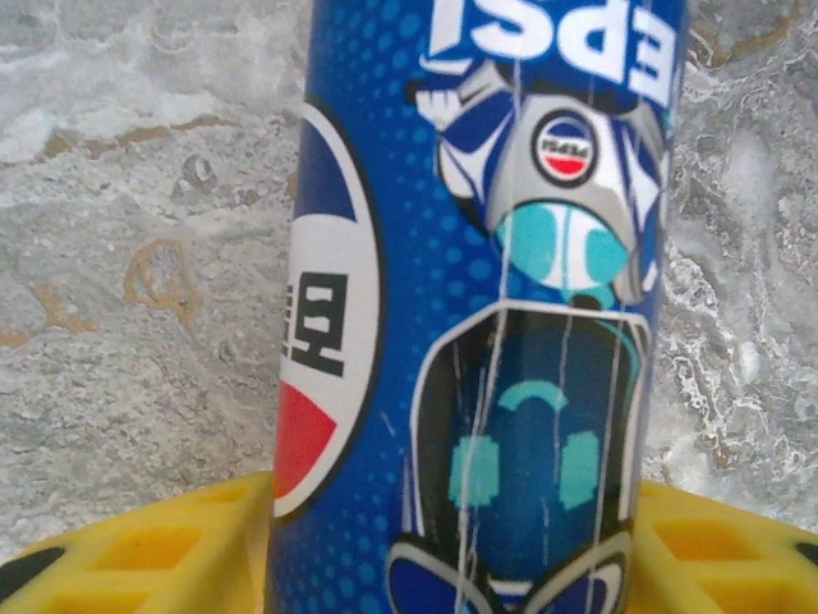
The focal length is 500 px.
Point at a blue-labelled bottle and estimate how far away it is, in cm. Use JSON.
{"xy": [486, 320], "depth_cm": 5.7}
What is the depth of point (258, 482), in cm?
8.3
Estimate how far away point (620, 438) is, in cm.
6.0
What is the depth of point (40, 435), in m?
0.094
